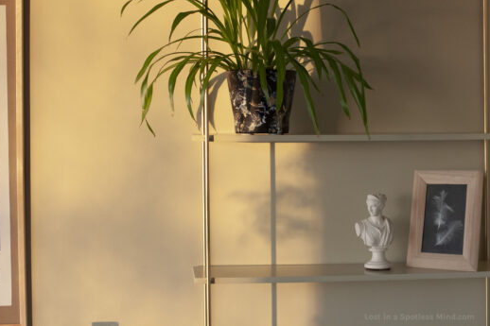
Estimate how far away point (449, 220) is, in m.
2.092
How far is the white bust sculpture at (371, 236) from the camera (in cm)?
205.7
